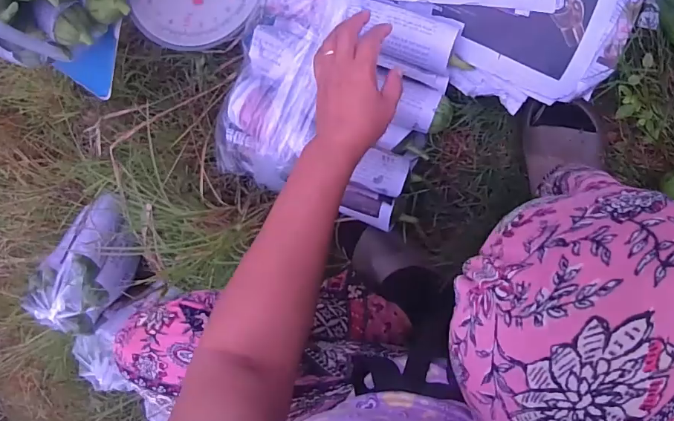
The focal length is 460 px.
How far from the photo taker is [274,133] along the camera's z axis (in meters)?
0.573

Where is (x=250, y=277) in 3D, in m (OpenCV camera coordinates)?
(-0.071, 0.056, 0.370)

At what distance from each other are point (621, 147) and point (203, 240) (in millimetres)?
607

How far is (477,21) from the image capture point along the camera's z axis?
0.496 m

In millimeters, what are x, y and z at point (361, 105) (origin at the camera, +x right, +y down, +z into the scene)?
(23, -98, 421)

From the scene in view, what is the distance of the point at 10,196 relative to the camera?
2.947 ft

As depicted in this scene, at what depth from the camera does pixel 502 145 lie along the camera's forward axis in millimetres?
566

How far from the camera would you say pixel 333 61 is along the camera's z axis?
0.437 metres

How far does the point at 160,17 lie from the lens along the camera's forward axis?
0.555 metres

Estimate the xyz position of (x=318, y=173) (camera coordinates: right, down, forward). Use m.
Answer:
(-0.017, -0.033, 0.404)

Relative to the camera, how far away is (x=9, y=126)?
95.5 cm

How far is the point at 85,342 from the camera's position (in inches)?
32.59

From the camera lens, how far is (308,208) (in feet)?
1.288

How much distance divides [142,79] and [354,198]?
402 millimetres
